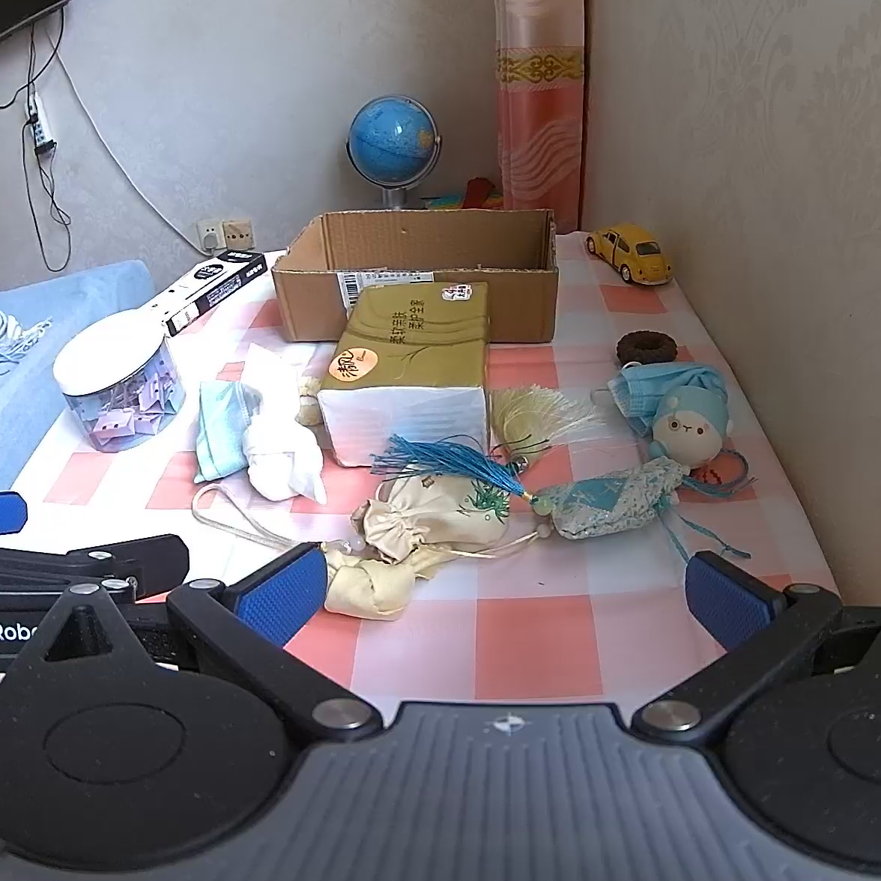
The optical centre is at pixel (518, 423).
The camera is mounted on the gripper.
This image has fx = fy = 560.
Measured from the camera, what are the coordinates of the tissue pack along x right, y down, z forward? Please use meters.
(-0.058, -0.036, 0.317)
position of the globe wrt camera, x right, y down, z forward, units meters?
(-0.251, -0.619, 1.065)
